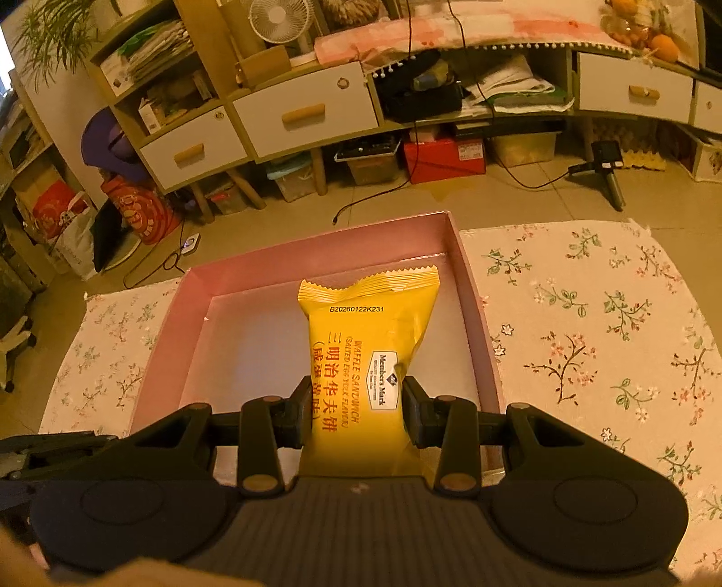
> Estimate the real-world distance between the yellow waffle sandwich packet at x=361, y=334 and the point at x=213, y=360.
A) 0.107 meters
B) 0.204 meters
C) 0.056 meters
B
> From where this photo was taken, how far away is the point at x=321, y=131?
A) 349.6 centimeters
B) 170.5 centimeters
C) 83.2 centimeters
C
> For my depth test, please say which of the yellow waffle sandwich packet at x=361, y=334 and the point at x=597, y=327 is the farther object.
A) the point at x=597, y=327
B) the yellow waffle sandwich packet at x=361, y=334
A
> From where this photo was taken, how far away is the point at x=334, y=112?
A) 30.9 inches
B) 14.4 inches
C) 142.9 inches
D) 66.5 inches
A
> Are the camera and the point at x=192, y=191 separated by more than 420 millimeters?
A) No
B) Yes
B
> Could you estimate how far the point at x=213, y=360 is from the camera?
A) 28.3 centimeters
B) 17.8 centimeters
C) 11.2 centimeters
A
